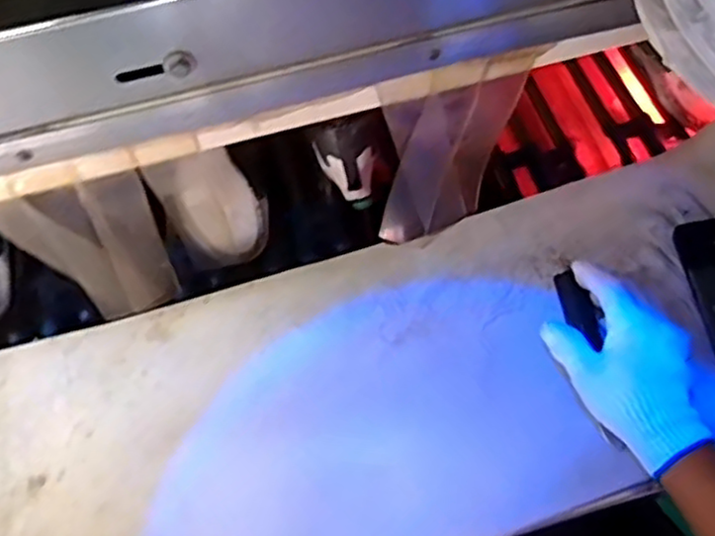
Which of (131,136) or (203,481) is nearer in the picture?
(131,136)

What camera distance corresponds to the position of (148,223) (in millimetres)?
633

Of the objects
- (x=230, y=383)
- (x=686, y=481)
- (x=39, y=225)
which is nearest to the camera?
(x=686, y=481)

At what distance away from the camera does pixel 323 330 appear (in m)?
0.68

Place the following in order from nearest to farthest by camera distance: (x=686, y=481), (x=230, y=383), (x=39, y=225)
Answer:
(x=686, y=481) → (x=39, y=225) → (x=230, y=383)

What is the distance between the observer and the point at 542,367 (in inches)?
25.27

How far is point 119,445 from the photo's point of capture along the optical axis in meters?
0.66

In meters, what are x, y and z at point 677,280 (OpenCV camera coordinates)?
(0.304, 0.012, 0.651)

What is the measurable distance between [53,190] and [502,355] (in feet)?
1.32

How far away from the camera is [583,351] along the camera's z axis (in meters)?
0.58

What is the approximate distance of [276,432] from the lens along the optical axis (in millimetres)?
642

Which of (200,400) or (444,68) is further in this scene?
(200,400)

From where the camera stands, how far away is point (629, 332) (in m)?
0.56

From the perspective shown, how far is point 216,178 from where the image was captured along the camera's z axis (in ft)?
2.52

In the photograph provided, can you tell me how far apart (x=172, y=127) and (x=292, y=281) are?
8.36 inches

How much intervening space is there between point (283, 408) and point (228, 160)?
0.28 metres

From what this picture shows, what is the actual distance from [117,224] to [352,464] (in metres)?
0.29

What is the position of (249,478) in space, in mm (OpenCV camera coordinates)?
(-91, 180, 625)

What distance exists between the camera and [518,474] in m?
0.61

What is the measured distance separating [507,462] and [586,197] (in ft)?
0.96

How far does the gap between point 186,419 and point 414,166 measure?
313 millimetres

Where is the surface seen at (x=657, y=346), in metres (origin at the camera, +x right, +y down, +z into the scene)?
(0.240, 0.063, 0.554)

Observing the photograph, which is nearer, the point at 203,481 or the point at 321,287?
the point at 203,481
